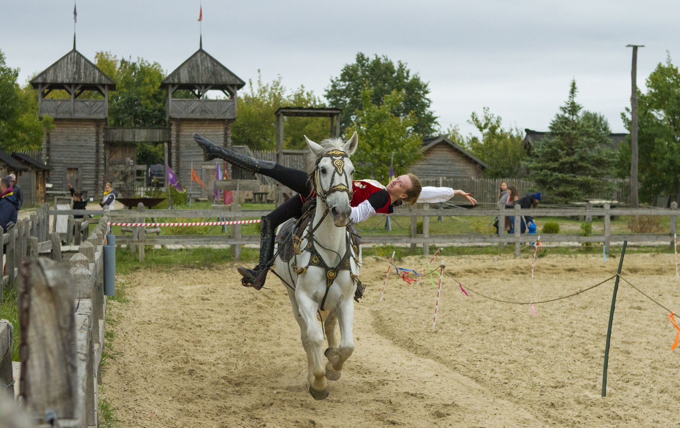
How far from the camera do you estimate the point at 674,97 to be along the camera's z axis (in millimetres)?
31219

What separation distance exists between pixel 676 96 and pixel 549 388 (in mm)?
30132

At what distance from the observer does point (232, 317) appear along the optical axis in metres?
9.33

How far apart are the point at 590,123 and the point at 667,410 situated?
101 ft

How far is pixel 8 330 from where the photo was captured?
2348 millimetres

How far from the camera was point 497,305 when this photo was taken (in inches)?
389

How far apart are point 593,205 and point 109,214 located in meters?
24.9

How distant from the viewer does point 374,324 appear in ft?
30.2

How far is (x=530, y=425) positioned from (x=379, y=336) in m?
3.54

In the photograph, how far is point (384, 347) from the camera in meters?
7.85

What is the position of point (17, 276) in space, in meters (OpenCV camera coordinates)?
(-4.59, 0.89, 8.91)

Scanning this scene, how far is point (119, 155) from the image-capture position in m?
46.5

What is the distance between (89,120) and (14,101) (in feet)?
31.9

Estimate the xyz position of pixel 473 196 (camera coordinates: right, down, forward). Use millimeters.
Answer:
(7948, -1056, 37344)

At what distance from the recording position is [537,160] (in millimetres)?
33656

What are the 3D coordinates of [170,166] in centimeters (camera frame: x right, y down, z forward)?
(-1131, -321, 4181)

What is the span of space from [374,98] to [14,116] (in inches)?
1695

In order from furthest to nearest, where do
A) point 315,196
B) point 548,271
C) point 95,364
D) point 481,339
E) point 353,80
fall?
point 353,80 > point 548,271 > point 481,339 > point 315,196 > point 95,364

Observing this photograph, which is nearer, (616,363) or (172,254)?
(616,363)

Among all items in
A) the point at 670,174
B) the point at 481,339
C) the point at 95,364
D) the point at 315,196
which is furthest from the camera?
the point at 670,174

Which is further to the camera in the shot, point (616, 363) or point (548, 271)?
point (548, 271)

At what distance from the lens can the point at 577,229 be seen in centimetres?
2411

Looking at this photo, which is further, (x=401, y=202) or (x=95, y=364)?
(x=401, y=202)
